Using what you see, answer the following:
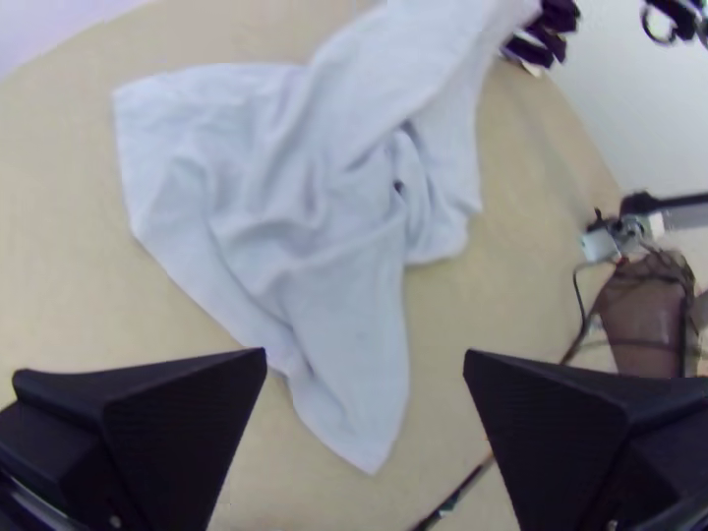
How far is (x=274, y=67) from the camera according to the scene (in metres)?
0.351

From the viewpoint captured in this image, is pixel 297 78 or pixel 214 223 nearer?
pixel 214 223

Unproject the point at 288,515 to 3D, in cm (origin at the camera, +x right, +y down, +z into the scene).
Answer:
(-6.3, 23.2, 24.8)

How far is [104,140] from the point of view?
26.2 centimetres

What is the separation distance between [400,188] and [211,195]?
20.1 cm

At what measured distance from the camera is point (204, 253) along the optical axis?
28.1 cm

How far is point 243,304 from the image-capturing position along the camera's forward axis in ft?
0.931

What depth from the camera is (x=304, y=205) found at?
0.324 metres

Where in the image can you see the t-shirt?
(308,196)

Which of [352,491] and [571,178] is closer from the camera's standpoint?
[352,491]

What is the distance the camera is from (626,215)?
40.9 cm

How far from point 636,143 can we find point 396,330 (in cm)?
78.3

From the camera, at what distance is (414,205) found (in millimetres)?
370

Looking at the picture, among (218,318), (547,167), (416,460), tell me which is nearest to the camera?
(218,318)

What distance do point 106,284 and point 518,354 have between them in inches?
18.05

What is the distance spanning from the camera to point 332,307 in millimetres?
313

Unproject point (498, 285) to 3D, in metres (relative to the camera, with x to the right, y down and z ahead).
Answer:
(0.177, 0.024, 0.392)

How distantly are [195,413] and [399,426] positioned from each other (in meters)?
0.284
